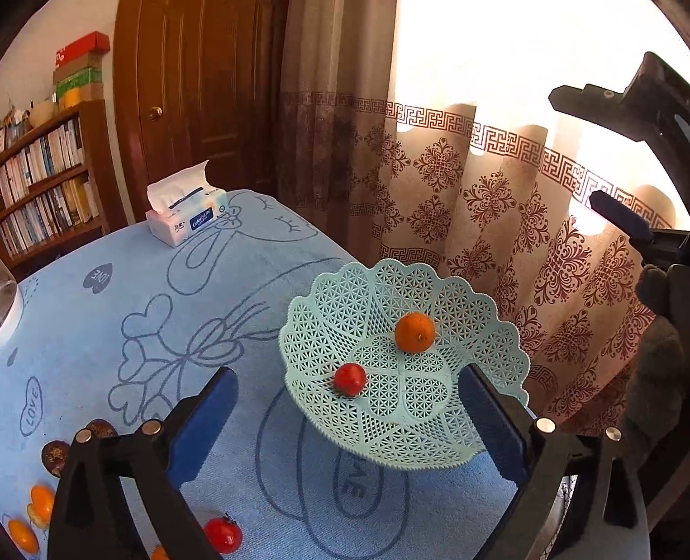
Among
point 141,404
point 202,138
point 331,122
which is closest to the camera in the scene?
point 141,404

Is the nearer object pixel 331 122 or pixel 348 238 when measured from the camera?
pixel 331 122

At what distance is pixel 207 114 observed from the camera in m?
0.982

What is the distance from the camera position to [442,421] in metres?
0.204

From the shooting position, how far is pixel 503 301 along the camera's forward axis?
1.648 ft

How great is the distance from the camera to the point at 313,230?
1.448 ft

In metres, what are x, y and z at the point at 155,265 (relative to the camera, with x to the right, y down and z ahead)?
(-0.274, -0.022, 0.336)

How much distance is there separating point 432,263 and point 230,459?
0.742 metres

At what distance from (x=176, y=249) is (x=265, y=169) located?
1.032 m

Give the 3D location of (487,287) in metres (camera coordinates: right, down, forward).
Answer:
(0.345, 0.016, 0.613)

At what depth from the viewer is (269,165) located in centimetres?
126.1

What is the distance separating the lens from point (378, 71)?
69.8cm

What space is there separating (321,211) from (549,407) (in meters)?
0.943

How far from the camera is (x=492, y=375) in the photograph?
0.223m

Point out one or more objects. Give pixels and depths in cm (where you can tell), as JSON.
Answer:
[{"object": "tissue box", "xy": [186, 217], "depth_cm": 37.6}, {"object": "glass jar", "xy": [0, 307]}, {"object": "small red tomato", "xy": [349, 378], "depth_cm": 21.6}, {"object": "mint lattice basket", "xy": [425, 393], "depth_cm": 22.8}]

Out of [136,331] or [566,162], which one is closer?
[136,331]

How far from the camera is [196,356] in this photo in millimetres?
241

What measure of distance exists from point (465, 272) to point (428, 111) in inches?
15.24
